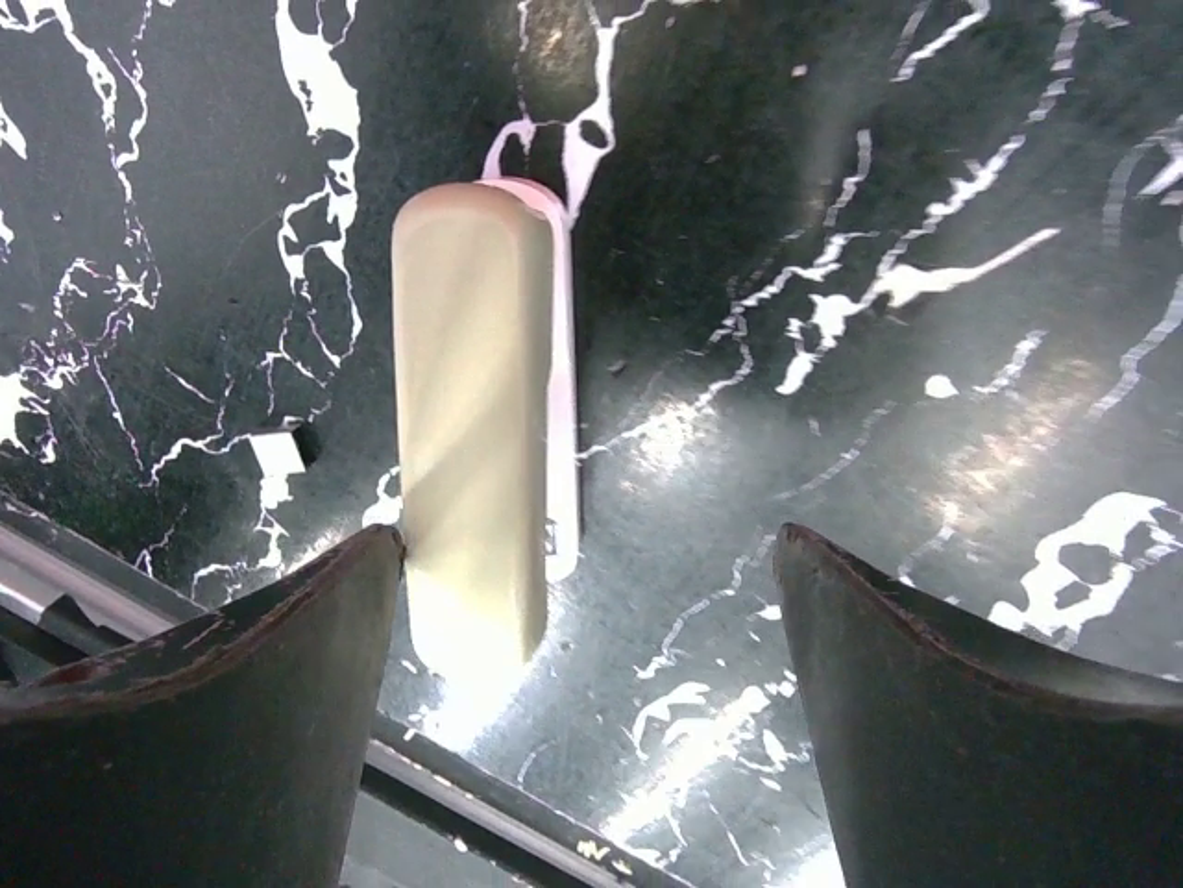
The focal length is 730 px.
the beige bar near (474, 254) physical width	2.9 cm
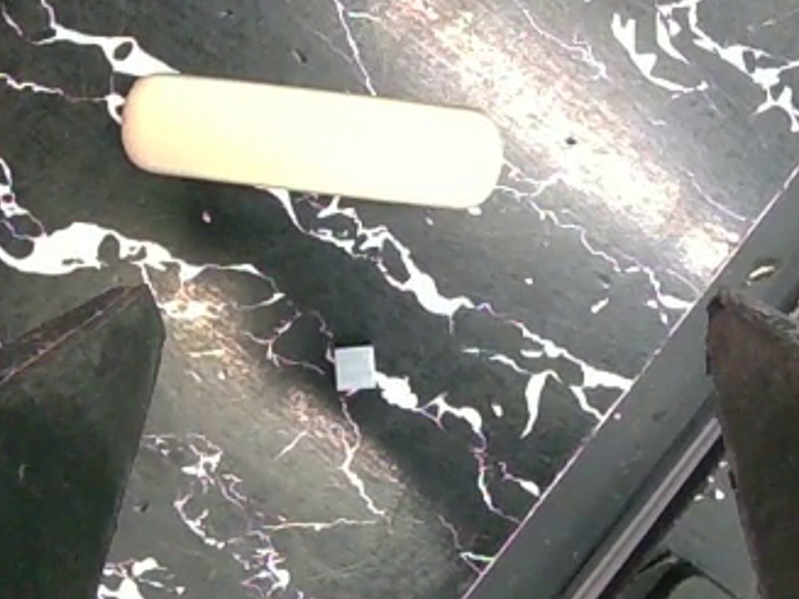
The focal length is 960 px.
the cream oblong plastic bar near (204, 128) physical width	2.7 cm
